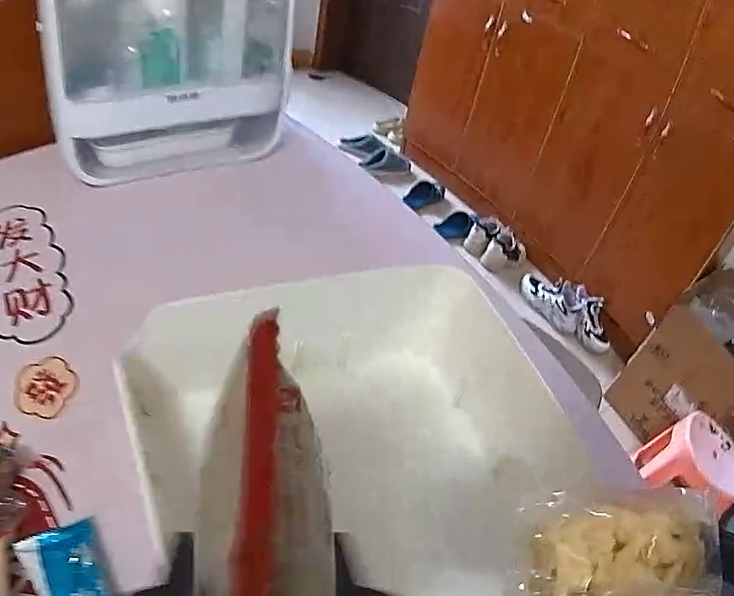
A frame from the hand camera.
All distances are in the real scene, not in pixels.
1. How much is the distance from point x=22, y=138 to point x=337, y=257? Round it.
Approximately 0.46 metres
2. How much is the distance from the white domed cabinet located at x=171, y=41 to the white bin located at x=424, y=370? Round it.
Approximately 0.41 metres
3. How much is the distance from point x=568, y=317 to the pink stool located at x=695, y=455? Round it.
Approximately 0.69 metres
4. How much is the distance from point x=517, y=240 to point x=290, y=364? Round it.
Approximately 1.71 metres
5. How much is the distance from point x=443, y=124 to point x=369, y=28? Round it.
Approximately 1.24 metres
